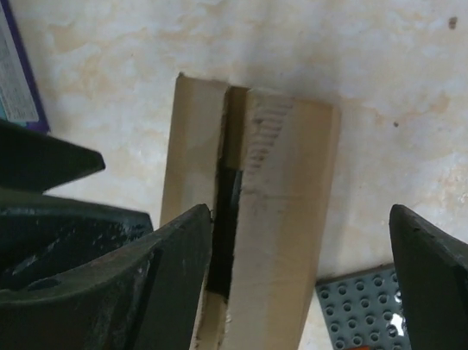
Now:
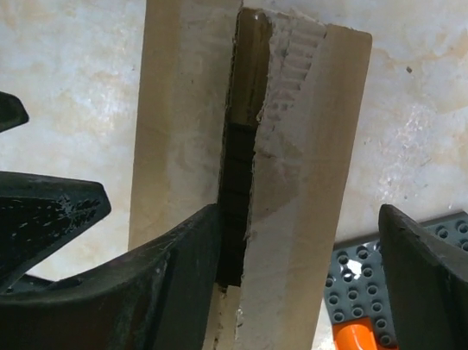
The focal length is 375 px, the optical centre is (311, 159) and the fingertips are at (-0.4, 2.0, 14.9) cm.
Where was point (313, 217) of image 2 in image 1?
[289, 241]
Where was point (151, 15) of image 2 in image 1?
[177, 93]
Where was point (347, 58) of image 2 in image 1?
[311, 122]
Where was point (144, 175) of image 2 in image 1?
[168, 208]
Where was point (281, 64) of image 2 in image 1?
[258, 128]
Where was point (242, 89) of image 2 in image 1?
[238, 143]
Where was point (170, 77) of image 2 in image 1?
[185, 137]
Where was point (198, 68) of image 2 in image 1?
[202, 131]
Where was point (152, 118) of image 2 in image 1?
[175, 166]
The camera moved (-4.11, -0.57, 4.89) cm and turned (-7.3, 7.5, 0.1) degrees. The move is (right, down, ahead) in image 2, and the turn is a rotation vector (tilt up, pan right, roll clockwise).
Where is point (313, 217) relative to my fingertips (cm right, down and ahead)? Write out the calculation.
In image 1: (289, 241)
Lens distortion: small
Without the rotation = (289, 241) rotated by (7.3, -7.5, -0.1) degrees = (240, 193)
Disparity in x = 240 - 313 = -73 px
Pixels from centre = 240 - 311 = -71 px
Depth = (focal length * move right - pixels from centre * move ahead) / disparity = (375 * (-4.11) - (-71) * 4.89) / (-73) = (-1541.25 - (-347.19)) / (-73) = -1194.06 / (-73) = 16.4 cm
Right of the camera = (x - centre x) * depth / focal length = (313 - 311) * 16.4 / 375 = 0.1 cm
Down from the camera = (y - centre y) * depth / focal length = (217 - 159) * 16.4 / 375 = 2.5 cm
From the fingertips = (right, down, depth) - fingertips = (0.1, 2.5, 16.4) - (-0.4, 2.0, 14.9) = (0.5, 0.5, 1.5) cm
If I closed now, would that point be between the fingertips? maybe
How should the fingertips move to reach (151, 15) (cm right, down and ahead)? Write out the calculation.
In image 1: (177, 93)
Lens distortion: small
Without the rotation = (177, 93) rotated by (7.3, -7.5, -0.1) degrees = (113, 37)
Disparity in x = 113 - 151 = -38 px
Pixels from centre = 113 - 311 = -198 px
Depth = (focal length * move right - pixels from centre * move ahead) / disparity = (375 * (-4.11) - (-198) * 4.89) / (-38) = (-1541.25 - (-968.22)) / (-38) = -573.03 / (-38) = 15.1 cm
Right of the camera = (x - centre x) * depth / focal length = (151 - 311) * 15.1 / 375 = -6.4 cm
Down from the camera = (y - centre y) * depth / focal length = (15 - 159) * 15.1 / 375 = -5.8 cm
From the fingertips = (right, down, depth) - fingertips = (-6.4, -5.8, 15.1) - (-0.4, 2.0, 14.9) = (-6.0, -7.8, 0.2) cm
If I closed now, would that point be between the fingertips? no
